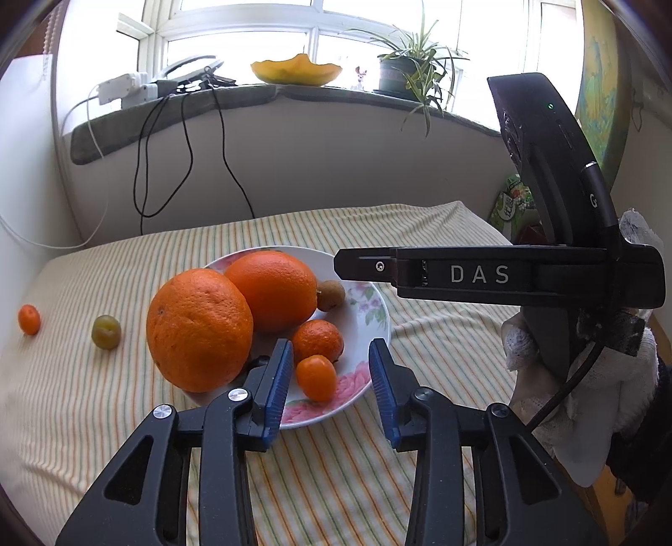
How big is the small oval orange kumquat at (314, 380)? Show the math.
Real size ≈ 2.4 cm
Edge pixels: (298, 386), (336, 373)
Apparent size = √((336 − 298)² + (386 − 373)²) = 40 px
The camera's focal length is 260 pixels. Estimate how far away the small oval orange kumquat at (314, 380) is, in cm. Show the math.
Distance from the camera = focal length × real size / apparent size = 260 × 2.4 / 40 = 15.6 cm
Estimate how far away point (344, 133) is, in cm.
44.4
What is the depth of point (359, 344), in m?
0.19
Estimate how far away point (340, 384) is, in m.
0.16
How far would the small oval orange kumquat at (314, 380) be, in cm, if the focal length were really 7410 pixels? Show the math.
Distance from the camera = focal length × real size / apparent size = 7410 × 2.4 / 40 = 444.6 cm
